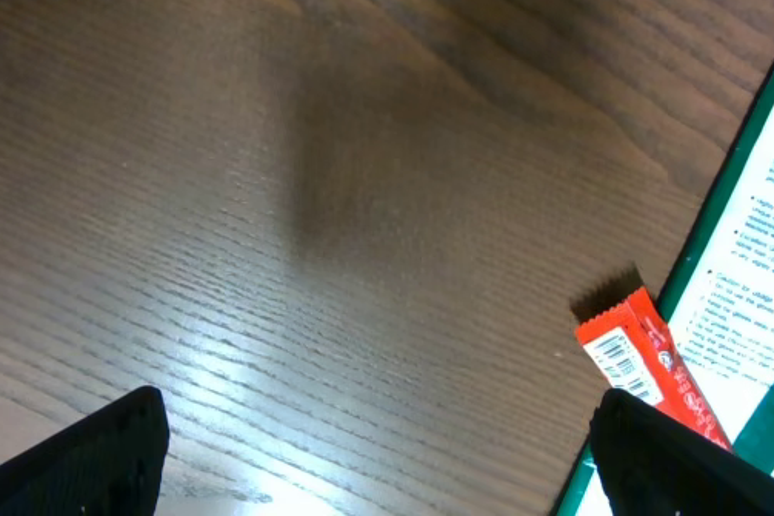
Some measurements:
Along the direction of approach, how far does the green packet lie ahead of the tips? Roughly is fine.
97 millimeters
Is the green packet right of the gripper or left of it?
Right
